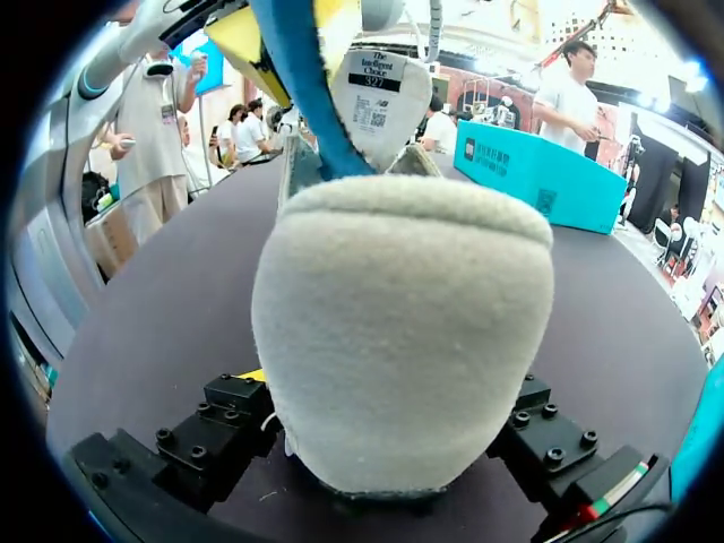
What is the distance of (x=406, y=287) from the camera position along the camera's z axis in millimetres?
40

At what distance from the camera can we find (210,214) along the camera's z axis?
0.328 m

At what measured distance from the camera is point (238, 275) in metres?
0.202

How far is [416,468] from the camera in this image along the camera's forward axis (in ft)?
0.149

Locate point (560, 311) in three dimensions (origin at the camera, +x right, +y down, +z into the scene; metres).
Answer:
(0.169, 0.031, 0.172)

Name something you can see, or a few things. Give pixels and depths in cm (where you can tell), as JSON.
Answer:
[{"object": "insole", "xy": [300, 79]}, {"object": "white shoe", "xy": [402, 341], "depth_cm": 4.1}]

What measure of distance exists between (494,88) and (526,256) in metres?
6.867

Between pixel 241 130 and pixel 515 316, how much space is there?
2.844 meters

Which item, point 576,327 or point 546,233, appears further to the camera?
point 576,327

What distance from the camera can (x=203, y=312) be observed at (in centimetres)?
16.2

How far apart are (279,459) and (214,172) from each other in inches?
71.29

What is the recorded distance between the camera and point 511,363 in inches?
1.68

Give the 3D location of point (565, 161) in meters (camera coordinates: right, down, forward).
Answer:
(0.292, -0.183, 0.253)

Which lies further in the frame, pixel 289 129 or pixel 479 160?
pixel 289 129

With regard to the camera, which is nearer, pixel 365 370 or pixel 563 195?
pixel 365 370

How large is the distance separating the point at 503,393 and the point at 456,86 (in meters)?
6.968

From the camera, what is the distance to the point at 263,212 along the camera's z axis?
1.047 feet

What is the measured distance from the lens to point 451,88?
14.858ft
